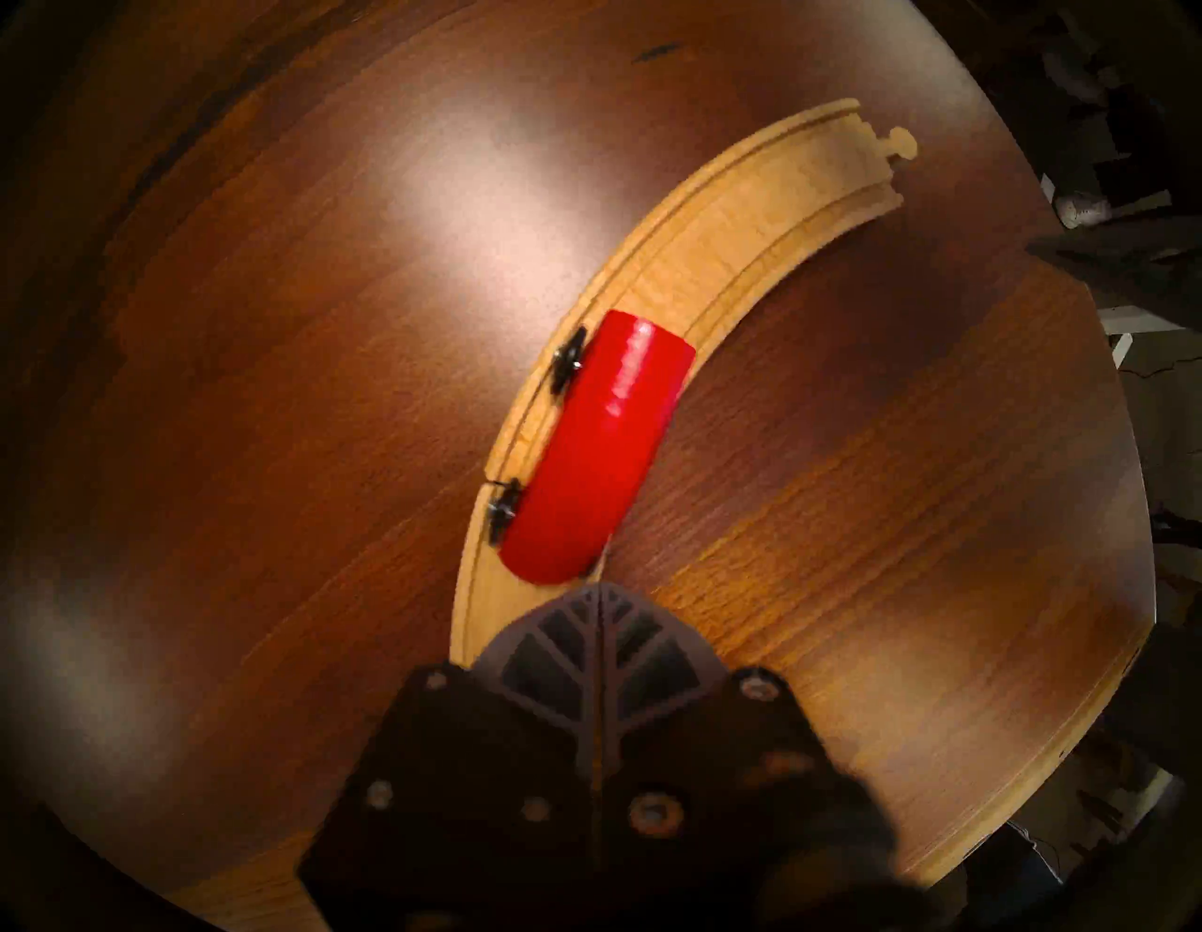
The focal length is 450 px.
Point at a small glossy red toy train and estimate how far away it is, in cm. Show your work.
Position in the image: (620, 383)
Endpoints: (528, 581), (642, 319)
Apparent size = sqrt((642 - 528)**2 + (581 - 319)**2) = 286 px
True size ~ 7.8 cm
Distance = focal length * true size / apparent size = 450 * 7.8 / 286 = 12.3 cm
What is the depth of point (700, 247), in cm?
12.8
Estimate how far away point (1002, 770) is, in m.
0.182
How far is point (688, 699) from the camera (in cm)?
7.5
